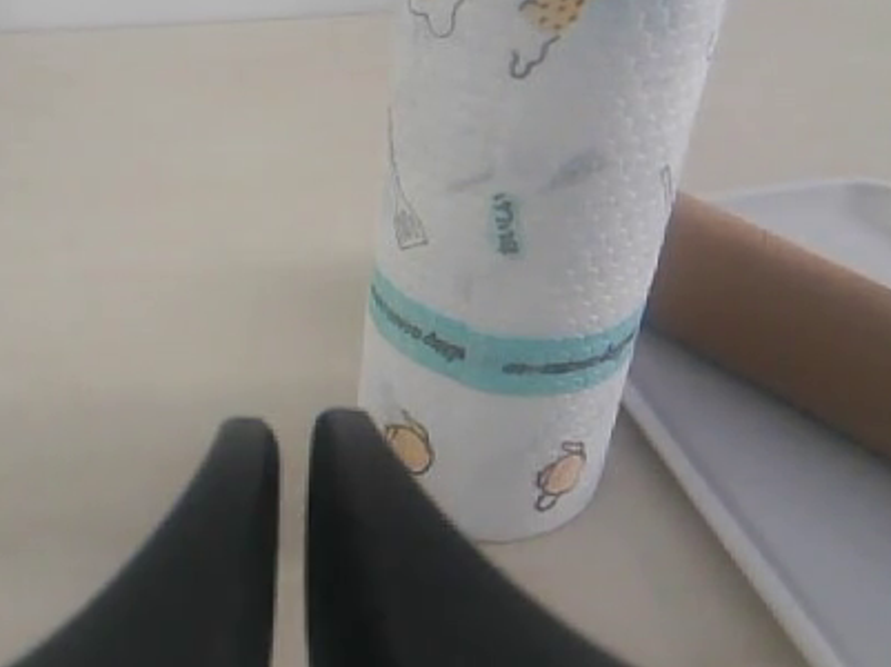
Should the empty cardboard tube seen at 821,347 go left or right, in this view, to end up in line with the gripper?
Left
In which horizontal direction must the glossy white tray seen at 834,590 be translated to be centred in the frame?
Left
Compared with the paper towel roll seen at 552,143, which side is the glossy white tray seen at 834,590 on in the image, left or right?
Right
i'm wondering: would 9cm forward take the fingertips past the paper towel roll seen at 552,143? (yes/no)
No
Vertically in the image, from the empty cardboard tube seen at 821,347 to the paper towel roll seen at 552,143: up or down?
Up
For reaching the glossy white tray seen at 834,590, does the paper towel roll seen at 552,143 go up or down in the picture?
Down
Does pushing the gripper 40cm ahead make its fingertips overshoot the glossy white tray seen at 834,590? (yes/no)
Yes
